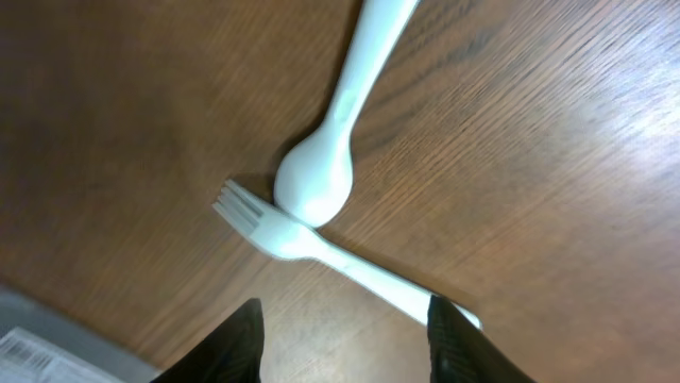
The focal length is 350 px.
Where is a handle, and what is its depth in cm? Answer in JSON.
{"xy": [367, 42], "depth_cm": 13.3}
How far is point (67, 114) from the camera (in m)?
0.159
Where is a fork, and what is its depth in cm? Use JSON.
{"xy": [277, 234], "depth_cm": 16.6}
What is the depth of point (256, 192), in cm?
16.9
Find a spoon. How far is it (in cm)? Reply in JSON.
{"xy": [312, 184], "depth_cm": 15.4}
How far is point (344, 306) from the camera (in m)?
0.199
